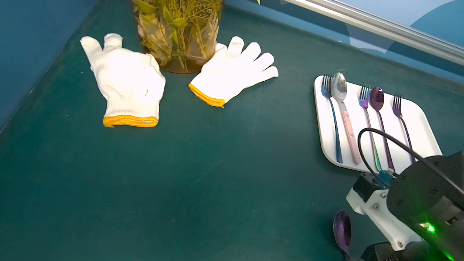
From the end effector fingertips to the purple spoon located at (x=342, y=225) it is 26.6 centimetres.
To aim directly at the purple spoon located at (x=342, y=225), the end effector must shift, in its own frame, down.
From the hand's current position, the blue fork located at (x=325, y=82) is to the right.
